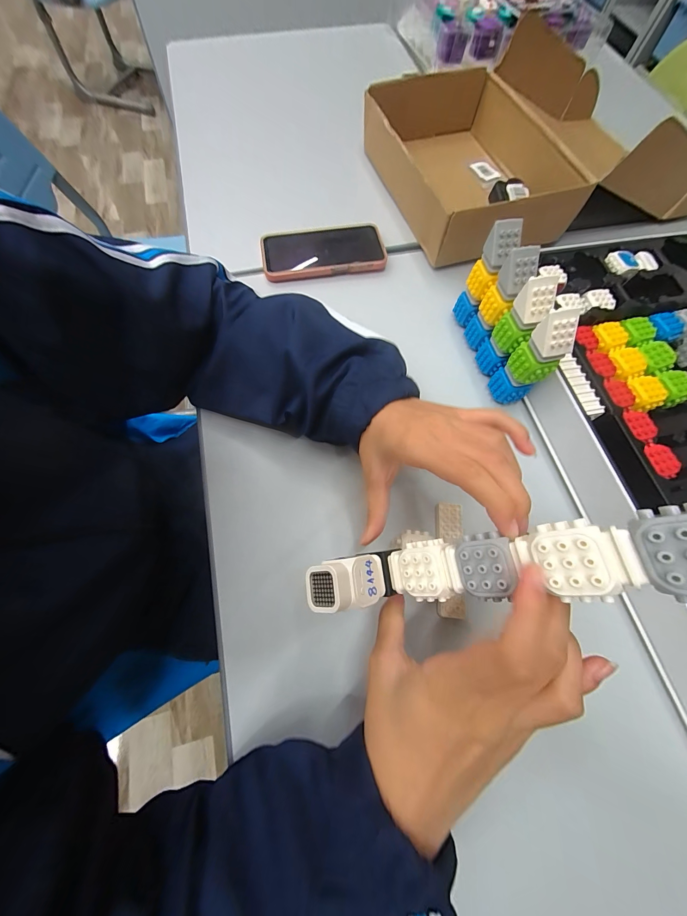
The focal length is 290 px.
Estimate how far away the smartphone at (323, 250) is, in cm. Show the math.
Edges: (262, 260), (384, 247)
Actual span across the view ~ 17.3 cm
Span in pixels = sqrt((384 - 262)**2 + (260 - 247)**2) = 123 px
Depth = focal length * actual span / span in pixels = 290 * 17.3 / 123 = 40.8 cm
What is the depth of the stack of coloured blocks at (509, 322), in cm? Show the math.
Edges: (486, 240), (551, 373)
Actual span across the view ~ 15.9 cm
Span in pixels = sqrt((551 - 486)**2 + (373 - 240)**2) = 148 px
Depth = focal length * actual span / span in pixels = 290 * 15.9 / 148 = 31.2 cm
